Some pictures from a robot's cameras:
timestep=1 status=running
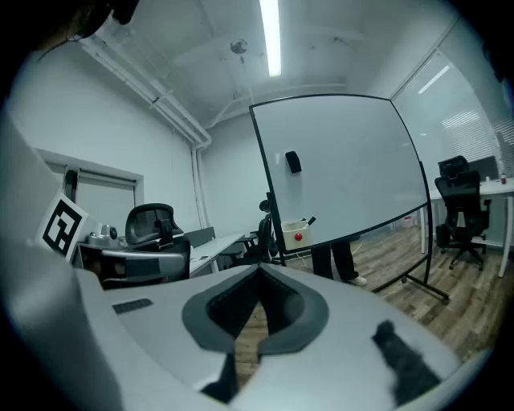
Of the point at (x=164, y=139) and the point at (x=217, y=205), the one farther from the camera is the point at (x=217, y=205).
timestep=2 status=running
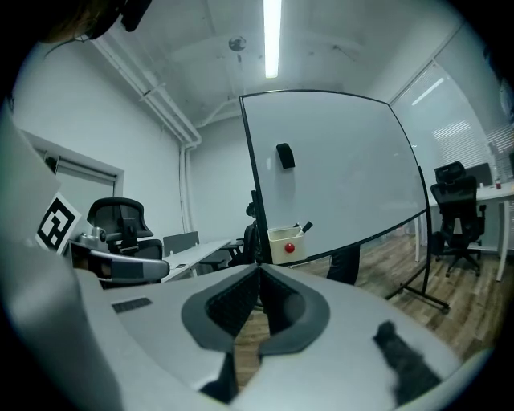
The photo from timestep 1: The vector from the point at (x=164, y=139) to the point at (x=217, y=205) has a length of 1.61m.
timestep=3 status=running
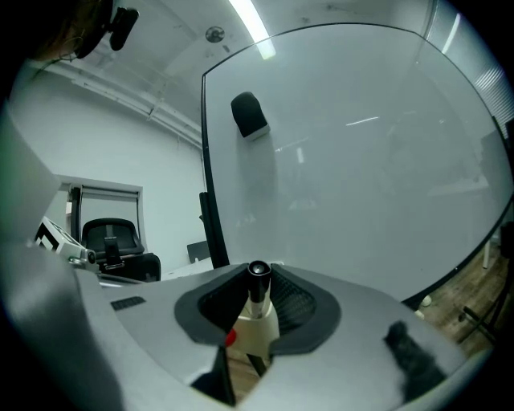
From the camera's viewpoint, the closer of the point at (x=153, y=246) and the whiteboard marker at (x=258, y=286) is the whiteboard marker at (x=258, y=286).
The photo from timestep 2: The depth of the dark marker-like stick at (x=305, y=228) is 0.38m.
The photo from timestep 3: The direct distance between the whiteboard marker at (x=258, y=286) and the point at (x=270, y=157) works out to 0.20m.
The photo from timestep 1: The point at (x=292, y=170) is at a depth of 0.57m.
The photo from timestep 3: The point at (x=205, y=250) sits 1.67m from the camera.
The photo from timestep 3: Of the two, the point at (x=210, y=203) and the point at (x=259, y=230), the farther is the point at (x=210, y=203).
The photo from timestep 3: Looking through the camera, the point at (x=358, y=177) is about 0.15m away.
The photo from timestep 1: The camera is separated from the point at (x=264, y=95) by 2.18m.
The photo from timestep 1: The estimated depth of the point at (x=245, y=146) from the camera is 2.51m.
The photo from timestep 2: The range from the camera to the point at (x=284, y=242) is 0.37m.
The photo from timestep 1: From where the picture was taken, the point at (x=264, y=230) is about 1.38m away.
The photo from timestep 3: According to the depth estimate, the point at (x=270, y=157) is 0.21m from the camera.
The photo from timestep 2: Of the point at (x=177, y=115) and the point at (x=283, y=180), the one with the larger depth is the point at (x=177, y=115).
